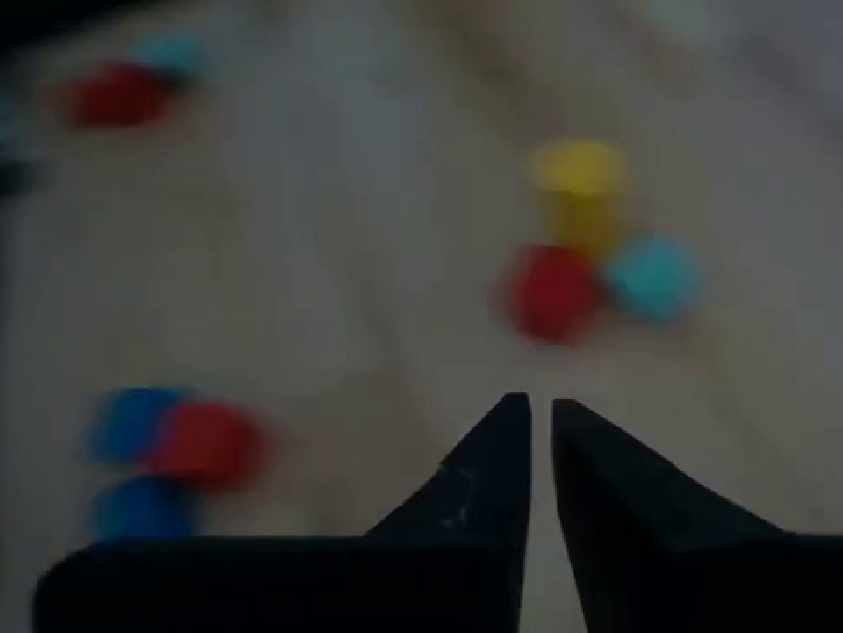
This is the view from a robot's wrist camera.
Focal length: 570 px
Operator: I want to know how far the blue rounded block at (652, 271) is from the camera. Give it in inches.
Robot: 10 in.
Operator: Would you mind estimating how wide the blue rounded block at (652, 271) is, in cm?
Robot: 4 cm.
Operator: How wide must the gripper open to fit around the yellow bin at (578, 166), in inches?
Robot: 1 in.
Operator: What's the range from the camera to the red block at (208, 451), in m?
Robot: 0.23 m.
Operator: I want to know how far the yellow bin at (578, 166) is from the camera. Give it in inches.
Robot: 9 in.
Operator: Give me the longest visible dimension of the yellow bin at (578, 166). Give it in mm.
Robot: 46 mm.
